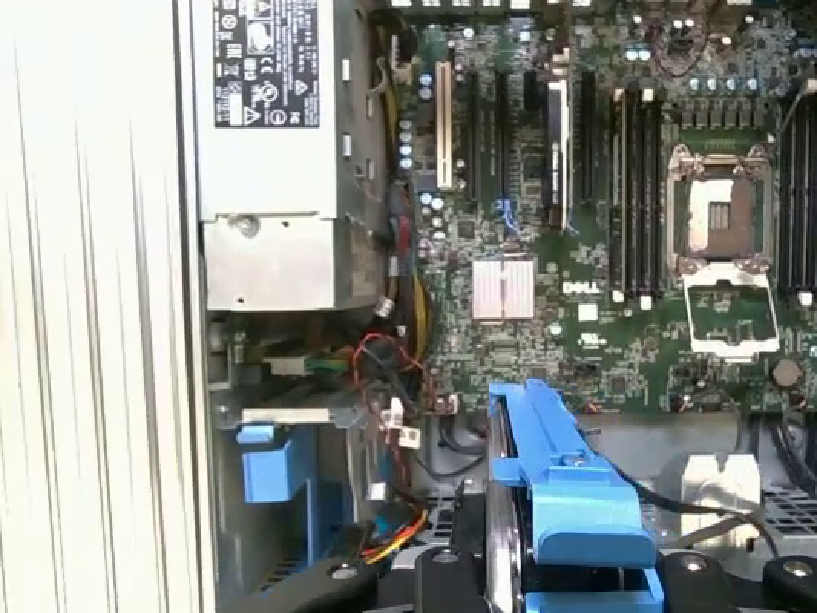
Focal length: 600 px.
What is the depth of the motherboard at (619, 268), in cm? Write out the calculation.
Physical size ~ 29.2 cm
Edge pixels: (619, 3), (619, 411)
Size in the image = 411 - 3 = 408 px
Depth = focal length * physical size / size in the image = 600 * 29.2 / 408 = 42.9 cm
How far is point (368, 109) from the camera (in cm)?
36.6
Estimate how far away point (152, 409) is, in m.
0.467
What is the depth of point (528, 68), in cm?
42.6
